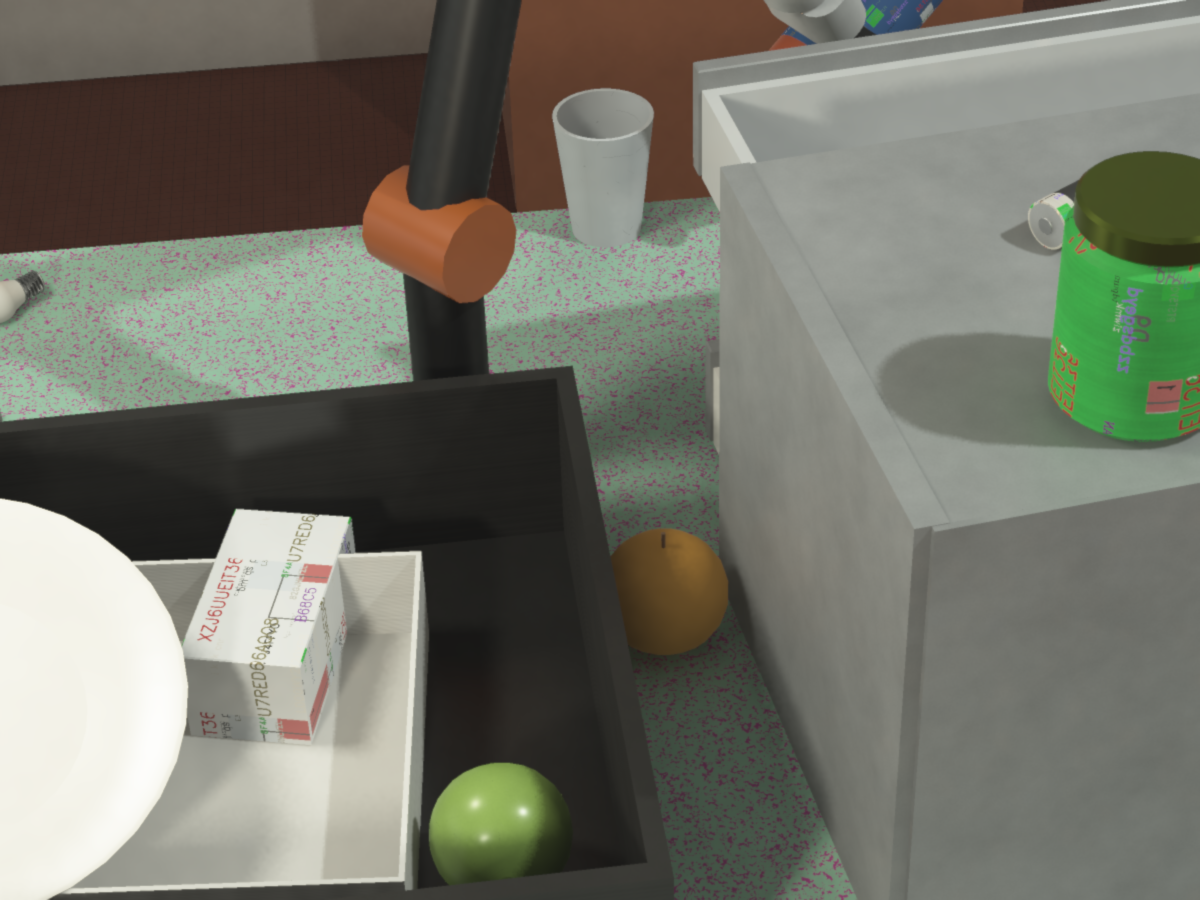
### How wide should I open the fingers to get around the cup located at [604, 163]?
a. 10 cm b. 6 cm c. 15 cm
b. 6 cm

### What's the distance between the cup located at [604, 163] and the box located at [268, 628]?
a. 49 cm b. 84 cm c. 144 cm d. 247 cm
a. 49 cm

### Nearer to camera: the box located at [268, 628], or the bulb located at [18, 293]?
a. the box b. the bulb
a. the box

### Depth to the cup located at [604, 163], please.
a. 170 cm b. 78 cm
a. 170 cm

